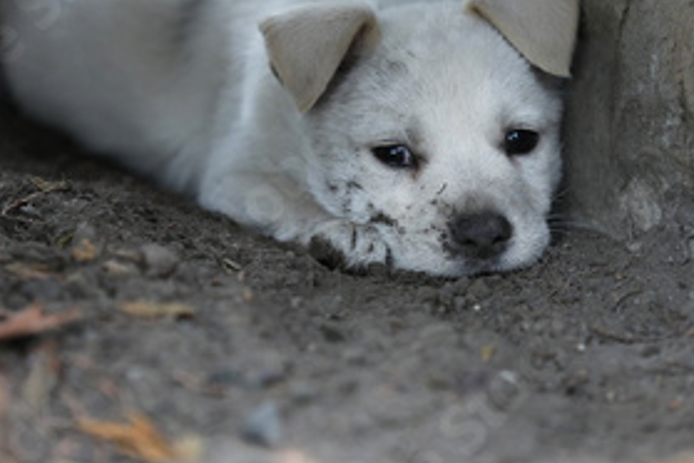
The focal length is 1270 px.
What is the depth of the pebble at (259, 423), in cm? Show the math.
Opposite edges: (267, 400), (267, 447)
Physical span ≈ 9.6 cm
Span in the image = 447 − 400 = 47 px
Distance = focal length × physical span ÷ span in the image = 1270 × 9.6 ÷ 47 = 259.4 cm
